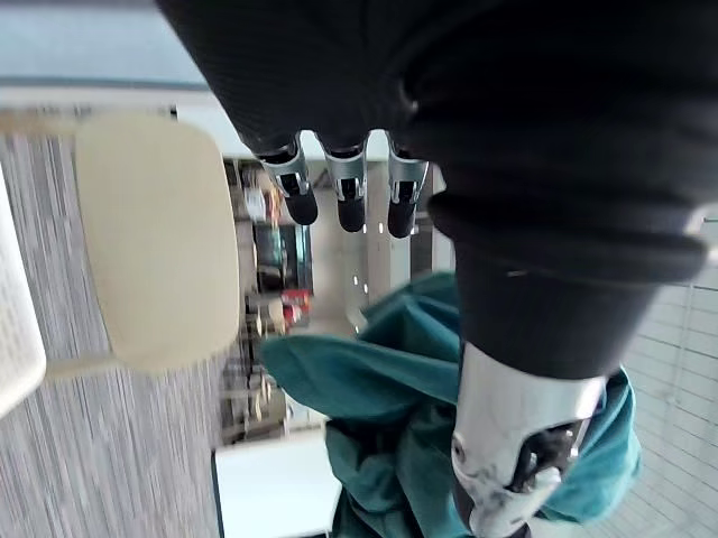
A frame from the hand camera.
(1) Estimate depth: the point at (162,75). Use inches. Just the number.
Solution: 21.2
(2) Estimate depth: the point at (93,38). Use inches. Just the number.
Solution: 19.8
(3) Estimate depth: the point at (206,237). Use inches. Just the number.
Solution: 20.6
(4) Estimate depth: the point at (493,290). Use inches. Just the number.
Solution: 2.7
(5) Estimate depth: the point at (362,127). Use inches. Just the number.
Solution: 2.9
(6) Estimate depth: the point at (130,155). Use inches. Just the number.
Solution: 17.8
